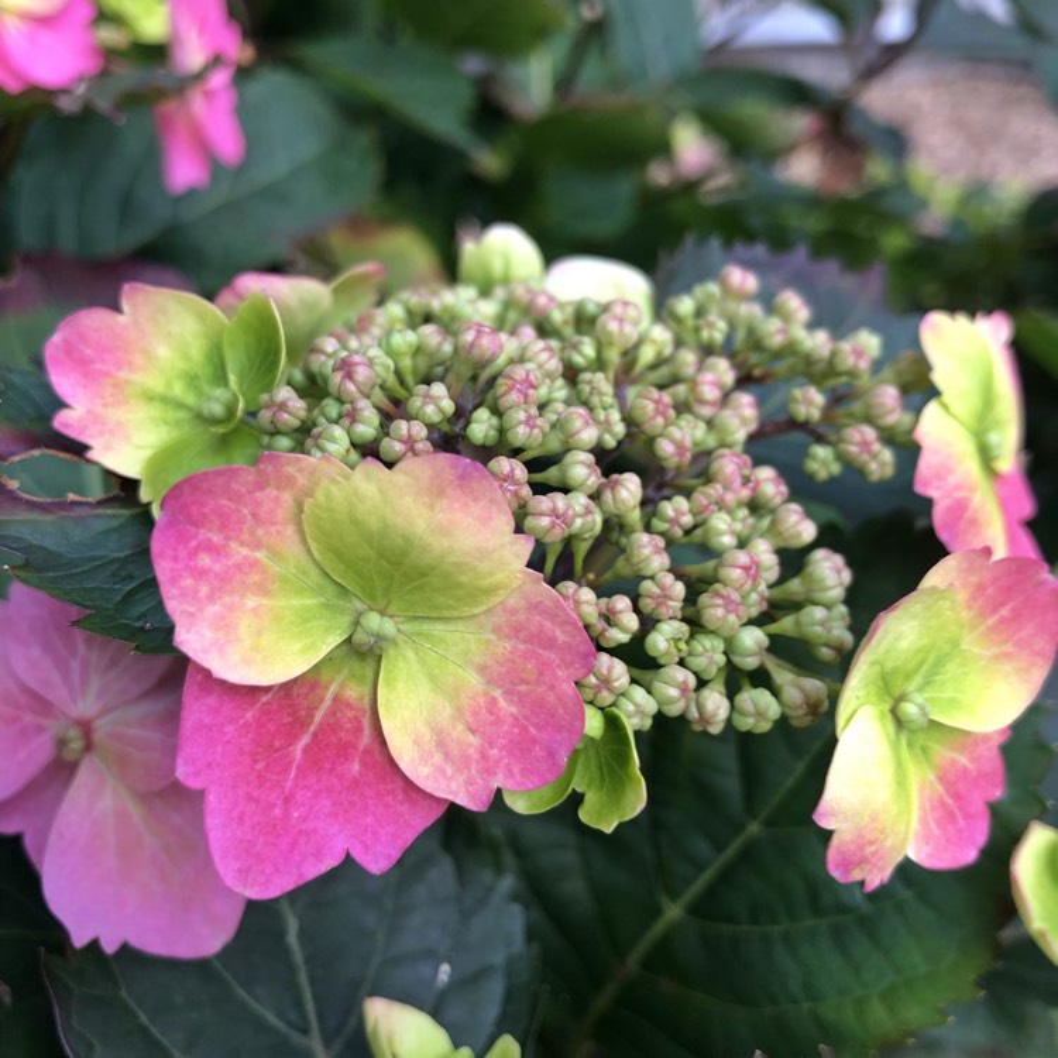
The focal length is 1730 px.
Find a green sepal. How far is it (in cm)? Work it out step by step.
Location: (610, 776)
Endpoints: (607, 832), (614, 710)
Apparent span = √((614 - 607)² + (832 - 710)²) = 122 px
Actual span ≈ 1.1 cm
Distance = focal length · actual span / apparent span = 1730 · 1.1 / 122 = 15.6 cm
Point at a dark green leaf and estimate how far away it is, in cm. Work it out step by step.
Location: (209, 219)
Endpoints: (14, 205), (375, 162)
Apparent span = √((375 - 14)² + (205 - 162)²) = 364 px
Actual span ≈ 5.9 cm
Distance = focal length · actual span / apparent span = 1730 · 5.9 / 364 = 28.0 cm
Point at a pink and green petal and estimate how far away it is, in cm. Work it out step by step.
Location: (296, 775)
Endpoints: (184, 707), (409, 842)
Apparent span = √((409 - 184)² + (842 - 707)²) = 262 px
Actual span ≈ 2.4 cm
Distance = focal length · actual span / apparent span = 1730 · 2.4 / 262 = 15.8 cm
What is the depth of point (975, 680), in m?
0.166
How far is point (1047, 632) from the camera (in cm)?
16.6
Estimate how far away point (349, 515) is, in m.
0.150
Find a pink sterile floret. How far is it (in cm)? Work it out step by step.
Location: (359, 656)
Endpoints: (359, 466), (367, 868)
Apparent span = √((367 - 359)² + (868 - 466)²) = 402 px
Actual span ≈ 3.6 cm
Distance = focal length · actual span / apparent span = 1730 · 3.6 / 402 = 15.5 cm
